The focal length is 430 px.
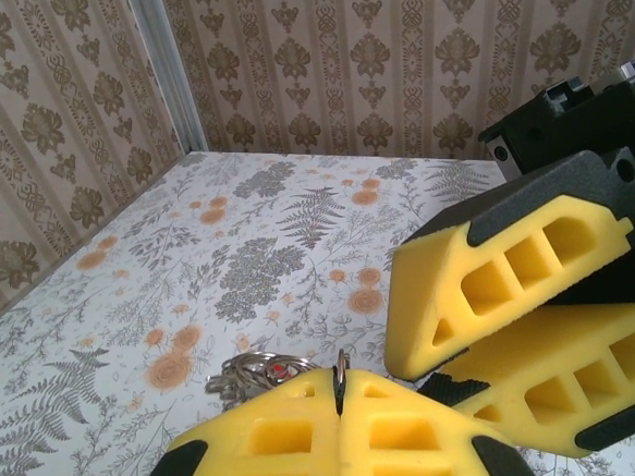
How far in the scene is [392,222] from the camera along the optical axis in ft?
1.940

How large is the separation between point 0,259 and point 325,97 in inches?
22.13

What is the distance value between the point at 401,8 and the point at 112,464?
0.687m

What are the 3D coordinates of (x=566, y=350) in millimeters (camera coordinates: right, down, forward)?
(60, 27, 99)

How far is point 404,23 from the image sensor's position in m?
0.655

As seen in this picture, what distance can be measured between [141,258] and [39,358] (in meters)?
0.176

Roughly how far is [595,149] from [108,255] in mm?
637

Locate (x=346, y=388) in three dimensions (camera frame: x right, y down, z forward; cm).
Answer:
(0.6, 2.8, 8.0)

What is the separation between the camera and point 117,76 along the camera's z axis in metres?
0.738

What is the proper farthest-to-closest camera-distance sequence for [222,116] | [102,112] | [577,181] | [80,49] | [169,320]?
1. [222,116]
2. [102,112]
3. [80,49]
4. [169,320]
5. [577,181]

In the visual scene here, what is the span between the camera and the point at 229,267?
0.563 meters

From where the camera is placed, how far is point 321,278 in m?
0.521

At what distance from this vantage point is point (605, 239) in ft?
0.325

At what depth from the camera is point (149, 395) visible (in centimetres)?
42.1

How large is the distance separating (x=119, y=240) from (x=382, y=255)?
1.315 feet

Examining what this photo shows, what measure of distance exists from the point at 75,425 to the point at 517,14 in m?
0.746

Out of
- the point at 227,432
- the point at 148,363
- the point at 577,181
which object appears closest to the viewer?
the point at 227,432

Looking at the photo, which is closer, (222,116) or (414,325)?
(414,325)

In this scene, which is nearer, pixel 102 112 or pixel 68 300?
pixel 68 300

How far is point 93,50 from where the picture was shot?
69.0 centimetres

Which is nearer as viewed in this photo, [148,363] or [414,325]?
[414,325]

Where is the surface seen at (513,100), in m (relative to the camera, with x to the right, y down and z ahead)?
(0.317, -0.222, 0.671)

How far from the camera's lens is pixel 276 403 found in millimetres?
75
